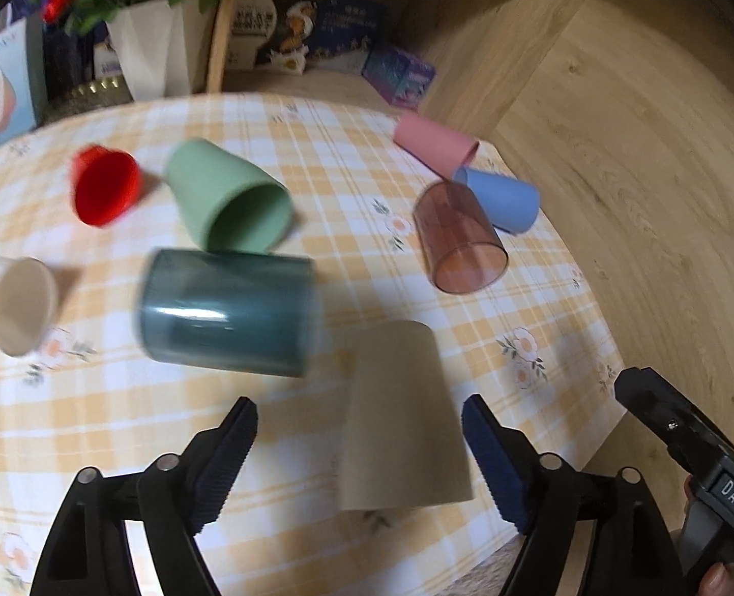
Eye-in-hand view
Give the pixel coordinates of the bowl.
I don't see the bowl anywhere in the frame.
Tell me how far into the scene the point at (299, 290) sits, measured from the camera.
The range from the camera to the point at (299, 290) is 148 millimeters.
